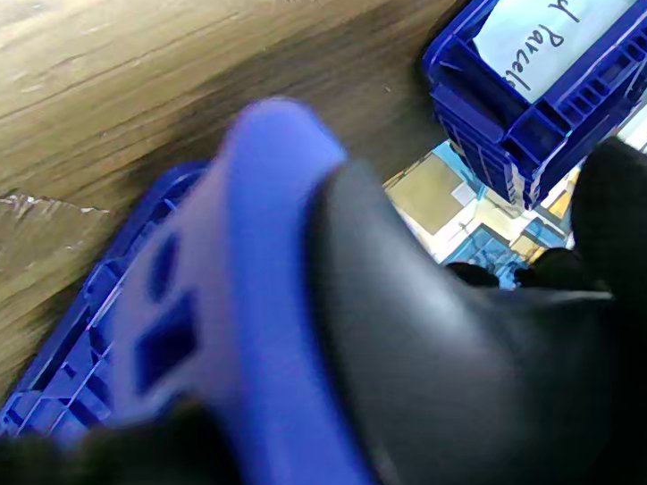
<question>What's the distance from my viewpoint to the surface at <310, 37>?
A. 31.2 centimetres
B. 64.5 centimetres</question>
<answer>A.</answer>
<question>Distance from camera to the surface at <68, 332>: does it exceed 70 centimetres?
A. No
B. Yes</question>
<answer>A.</answer>
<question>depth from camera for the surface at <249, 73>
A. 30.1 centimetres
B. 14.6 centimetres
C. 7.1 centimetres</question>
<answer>A.</answer>
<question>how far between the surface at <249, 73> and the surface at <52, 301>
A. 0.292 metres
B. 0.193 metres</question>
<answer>B.</answer>
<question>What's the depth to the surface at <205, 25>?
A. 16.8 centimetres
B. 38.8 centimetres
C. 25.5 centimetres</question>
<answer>C.</answer>
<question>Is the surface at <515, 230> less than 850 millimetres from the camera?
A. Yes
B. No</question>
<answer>A.</answer>
